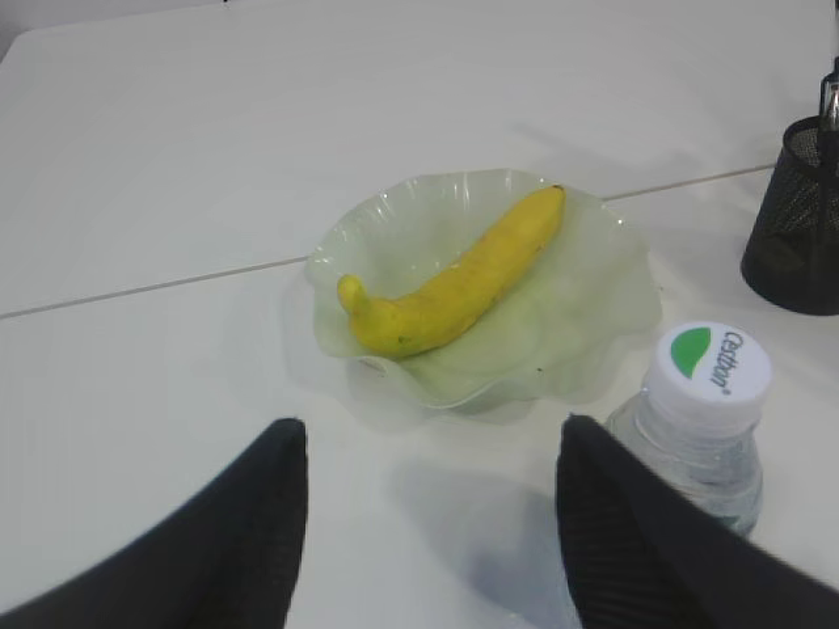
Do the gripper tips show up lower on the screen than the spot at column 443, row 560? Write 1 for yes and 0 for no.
0

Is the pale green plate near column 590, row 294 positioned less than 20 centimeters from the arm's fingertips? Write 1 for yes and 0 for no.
0

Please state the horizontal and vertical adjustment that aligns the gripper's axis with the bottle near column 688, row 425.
7.2 centimeters to the right, 2.4 centimeters down

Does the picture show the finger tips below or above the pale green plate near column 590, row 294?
below

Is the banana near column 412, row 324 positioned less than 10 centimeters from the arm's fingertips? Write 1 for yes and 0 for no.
0

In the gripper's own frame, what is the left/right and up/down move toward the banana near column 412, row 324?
0.9 centimeters to the left, 8.1 centimeters down

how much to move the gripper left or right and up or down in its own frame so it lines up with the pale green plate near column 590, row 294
10.9 centimeters to the right, 7.9 centimeters down

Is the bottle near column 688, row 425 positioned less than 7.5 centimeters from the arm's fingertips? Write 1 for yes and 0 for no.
0

